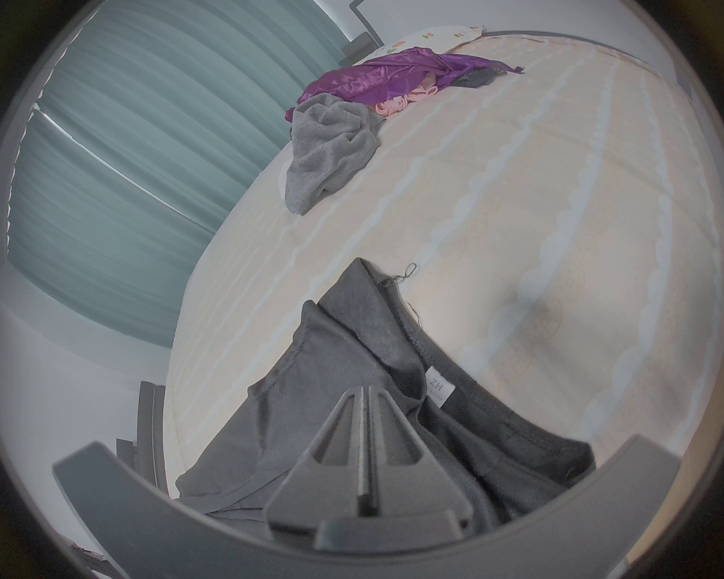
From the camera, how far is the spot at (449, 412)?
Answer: 9.3cm
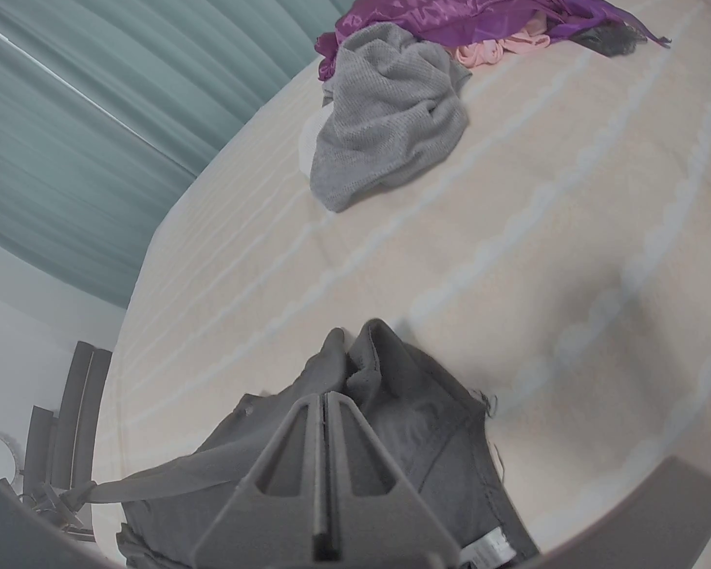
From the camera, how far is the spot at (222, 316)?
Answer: 31.3cm
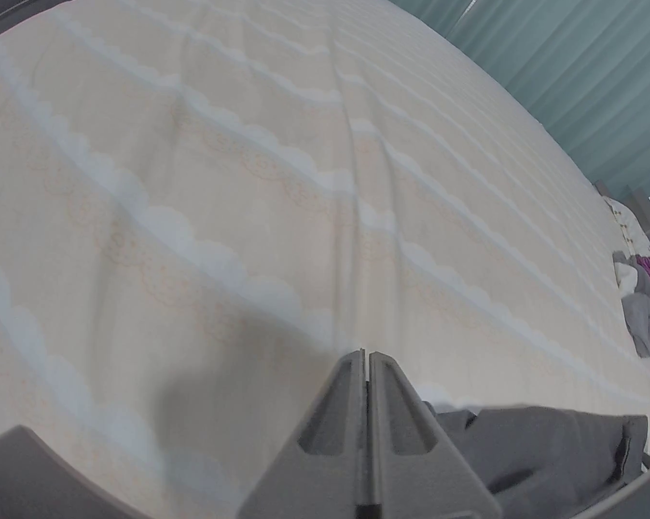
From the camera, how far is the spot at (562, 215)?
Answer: 31.7cm
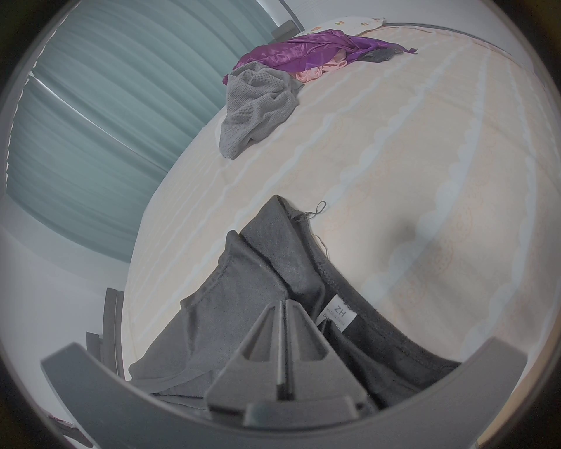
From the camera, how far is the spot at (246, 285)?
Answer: 13.3cm
